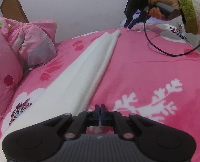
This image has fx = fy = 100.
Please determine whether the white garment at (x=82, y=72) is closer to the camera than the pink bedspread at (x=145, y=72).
Nope
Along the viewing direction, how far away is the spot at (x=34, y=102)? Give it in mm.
191 millimetres
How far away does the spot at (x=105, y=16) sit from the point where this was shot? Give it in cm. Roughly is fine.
99 centimetres
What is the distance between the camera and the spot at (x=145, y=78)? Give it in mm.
171 millimetres
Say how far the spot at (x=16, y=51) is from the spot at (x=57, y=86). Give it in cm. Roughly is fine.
35 centimetres
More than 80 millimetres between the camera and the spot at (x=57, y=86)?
Yep
